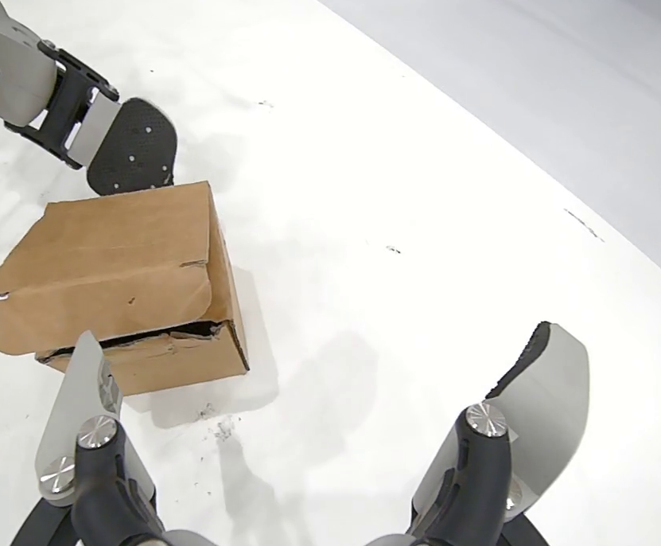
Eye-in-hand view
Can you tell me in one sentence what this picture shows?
A robot gripper's open fingers are over a white surface with a worn brown cardboard box on the left, and part of another gripper reaches in behind it.
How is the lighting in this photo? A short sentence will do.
The scene is brightly lit, with the white surface looking almost washed out and only soft shadows.
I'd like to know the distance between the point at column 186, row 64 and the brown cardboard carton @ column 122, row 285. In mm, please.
about 306 millimetres
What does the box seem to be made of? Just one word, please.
Cardboard
